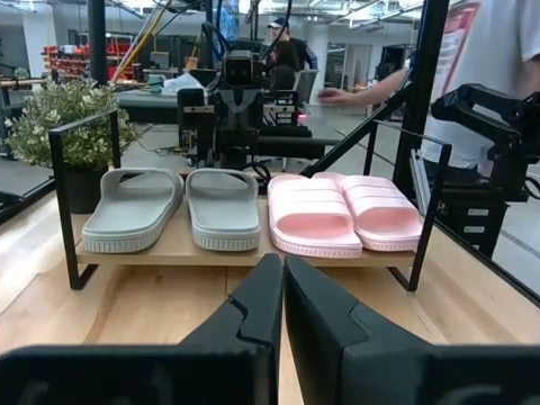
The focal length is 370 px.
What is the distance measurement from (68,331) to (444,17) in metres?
0.76

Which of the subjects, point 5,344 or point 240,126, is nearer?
point 5,344

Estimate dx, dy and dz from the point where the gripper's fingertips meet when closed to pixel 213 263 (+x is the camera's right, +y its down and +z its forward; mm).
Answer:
(-65, 46, 279)

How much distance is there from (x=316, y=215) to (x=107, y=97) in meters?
0.36

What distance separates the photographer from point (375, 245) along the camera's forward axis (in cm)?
41.9

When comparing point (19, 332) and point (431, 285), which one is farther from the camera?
point (431, 285)

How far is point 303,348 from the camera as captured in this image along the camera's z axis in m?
0.08

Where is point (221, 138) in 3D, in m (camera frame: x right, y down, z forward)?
(-0.097, -0.125, 0.714)

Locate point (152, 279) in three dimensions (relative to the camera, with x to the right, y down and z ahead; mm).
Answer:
(-119, 78, 362)

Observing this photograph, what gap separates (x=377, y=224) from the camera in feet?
1.41

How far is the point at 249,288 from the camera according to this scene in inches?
3.17

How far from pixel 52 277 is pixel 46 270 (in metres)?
0.01

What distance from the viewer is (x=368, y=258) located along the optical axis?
0.41 m

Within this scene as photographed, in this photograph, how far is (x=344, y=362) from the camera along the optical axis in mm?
58

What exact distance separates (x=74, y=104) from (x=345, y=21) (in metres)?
3.25

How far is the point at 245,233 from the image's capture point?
39.8 cm

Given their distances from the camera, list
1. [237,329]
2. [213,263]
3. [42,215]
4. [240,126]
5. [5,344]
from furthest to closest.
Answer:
[240,126], [42,215], [213,263], [5,344], [237,329]

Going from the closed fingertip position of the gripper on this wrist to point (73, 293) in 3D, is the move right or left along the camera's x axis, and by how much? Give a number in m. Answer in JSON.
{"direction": "left", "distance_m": 0.190}

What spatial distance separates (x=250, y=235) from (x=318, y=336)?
0.33m

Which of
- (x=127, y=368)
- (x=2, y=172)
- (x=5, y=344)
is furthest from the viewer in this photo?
(x=2, y=172)

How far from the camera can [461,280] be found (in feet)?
1.47

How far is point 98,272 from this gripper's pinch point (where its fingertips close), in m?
0.31

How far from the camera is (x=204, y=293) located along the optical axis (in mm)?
350

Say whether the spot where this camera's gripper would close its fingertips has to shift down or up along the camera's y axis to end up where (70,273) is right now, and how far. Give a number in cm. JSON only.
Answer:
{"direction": "down", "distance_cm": 4.8}

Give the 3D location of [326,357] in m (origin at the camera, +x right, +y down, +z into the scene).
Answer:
(0.010, 0.028, 0.066)

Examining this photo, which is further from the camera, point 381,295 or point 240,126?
point 240,126

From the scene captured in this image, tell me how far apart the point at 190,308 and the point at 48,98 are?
0.39m
